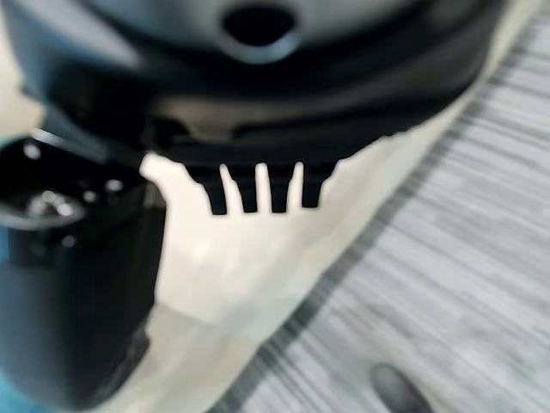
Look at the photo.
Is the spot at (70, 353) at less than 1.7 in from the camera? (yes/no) No
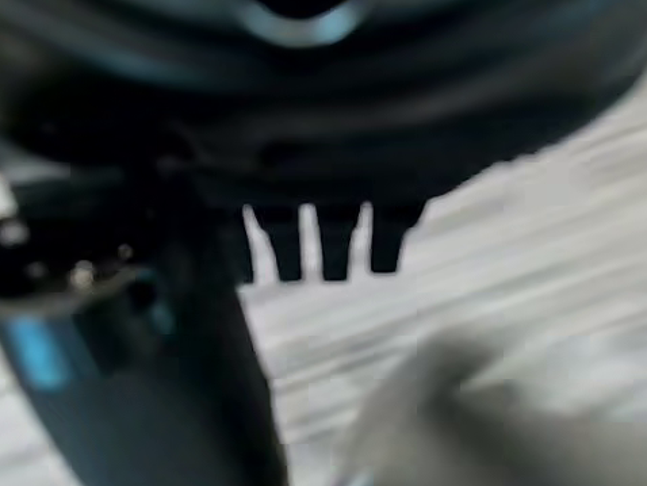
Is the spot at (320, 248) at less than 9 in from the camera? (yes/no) Yes
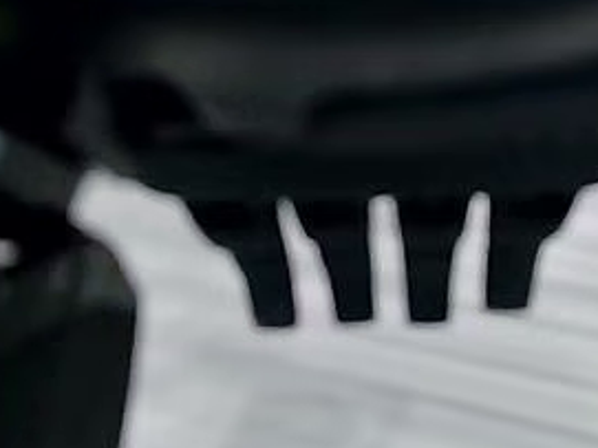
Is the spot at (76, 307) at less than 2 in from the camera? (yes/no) No
